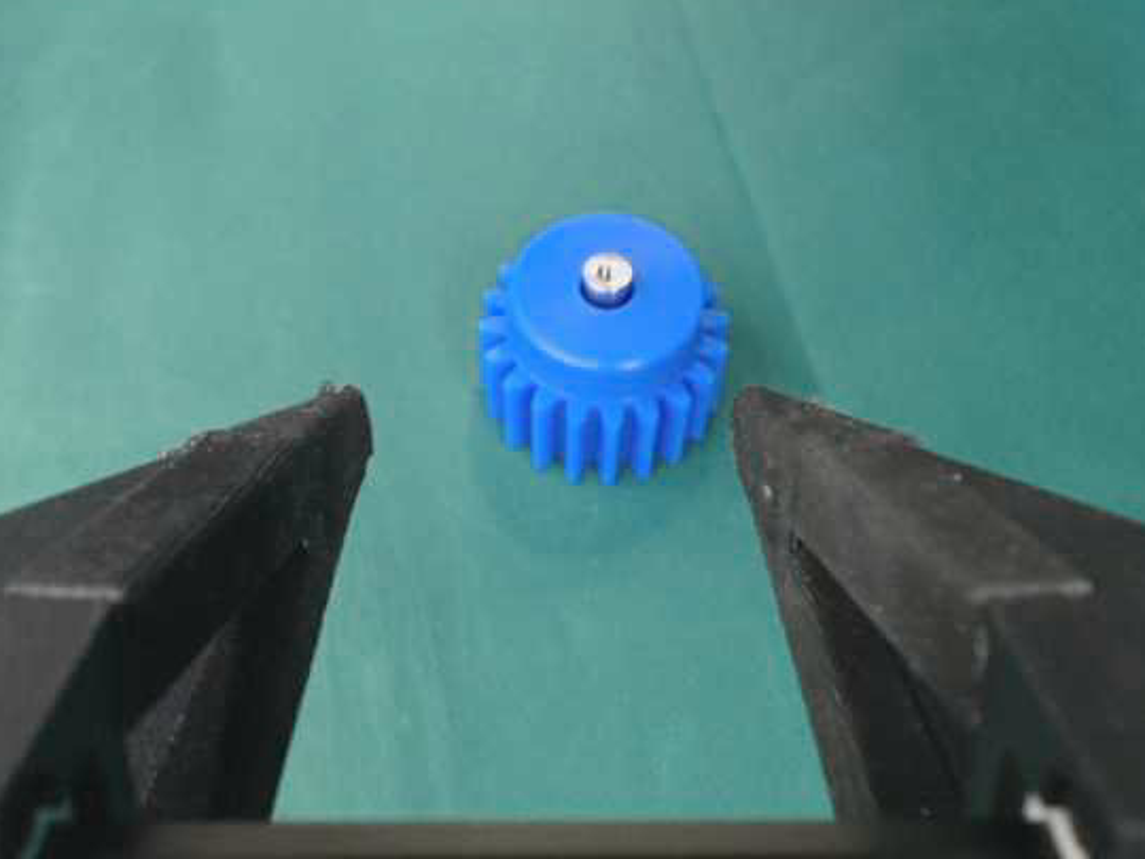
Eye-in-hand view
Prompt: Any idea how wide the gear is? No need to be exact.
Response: 6 cm.

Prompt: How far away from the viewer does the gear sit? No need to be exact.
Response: 33 cm.

